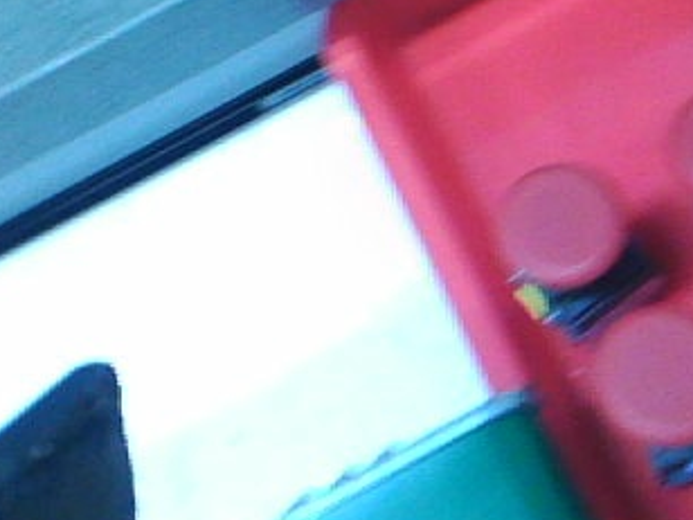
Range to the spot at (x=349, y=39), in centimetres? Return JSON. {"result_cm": 41.4}
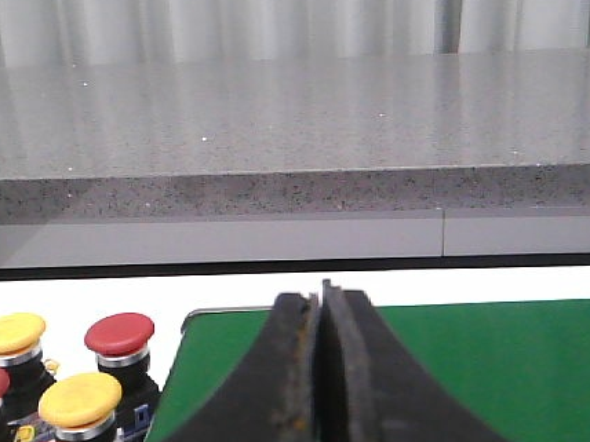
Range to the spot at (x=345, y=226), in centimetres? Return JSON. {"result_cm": 59.2}
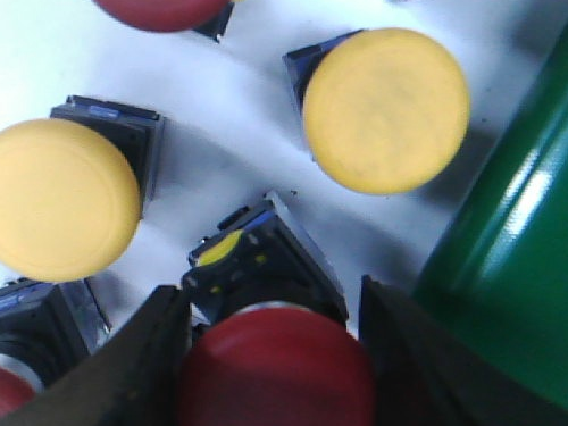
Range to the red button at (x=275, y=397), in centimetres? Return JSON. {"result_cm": 10.1}
